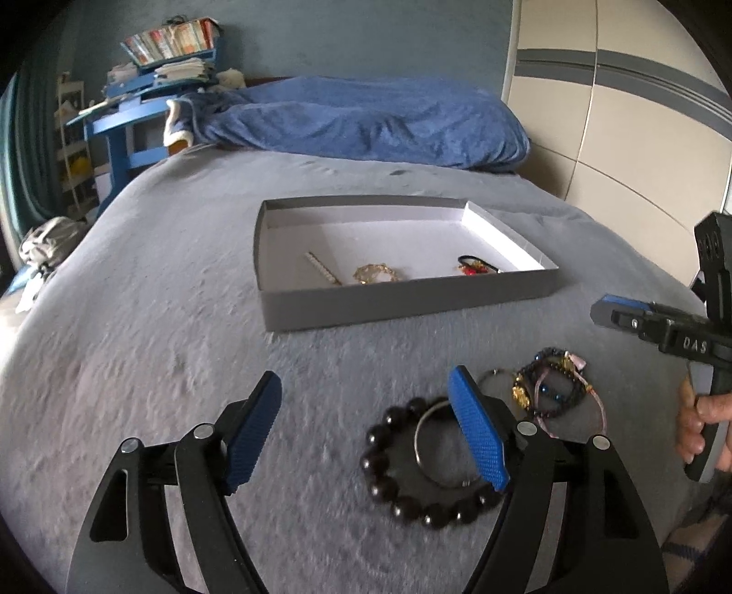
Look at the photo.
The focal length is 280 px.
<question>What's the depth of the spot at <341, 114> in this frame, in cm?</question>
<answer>~82.3 centimeters</answer>
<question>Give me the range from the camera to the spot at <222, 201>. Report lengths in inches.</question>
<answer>~15.6 inches</answer>
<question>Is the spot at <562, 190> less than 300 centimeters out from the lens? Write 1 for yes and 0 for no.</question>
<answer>1</answer>
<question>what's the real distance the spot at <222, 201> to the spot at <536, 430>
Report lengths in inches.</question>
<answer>~18.9 inches</answer>
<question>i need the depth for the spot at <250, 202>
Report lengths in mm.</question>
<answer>~399 millimeters</answer>
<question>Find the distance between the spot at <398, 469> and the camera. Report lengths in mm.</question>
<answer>~125 millimeters</answer>
